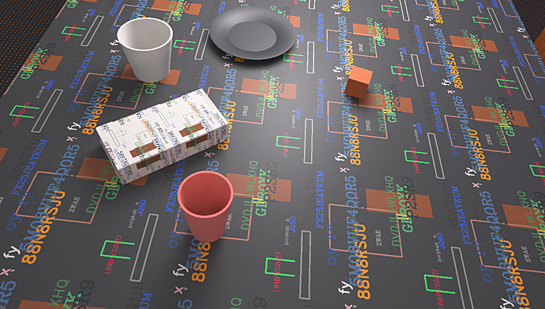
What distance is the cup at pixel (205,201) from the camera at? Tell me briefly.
I'd say 55.3 centimetres.

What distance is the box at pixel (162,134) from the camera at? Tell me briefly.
I'd say 60.3 centimetres.

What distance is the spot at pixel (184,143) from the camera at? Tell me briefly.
I'd say 60.1 centimetres.

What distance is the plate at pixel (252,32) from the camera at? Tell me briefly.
I'd say 82.5 centimetres.

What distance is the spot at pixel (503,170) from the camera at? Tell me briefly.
I'd say 67.1 centimetres.

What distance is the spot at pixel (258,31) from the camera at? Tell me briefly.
I'd say 82.9 centimetres.

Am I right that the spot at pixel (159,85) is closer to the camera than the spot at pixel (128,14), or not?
yes

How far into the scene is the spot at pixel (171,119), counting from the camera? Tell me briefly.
62.2 centimetres.

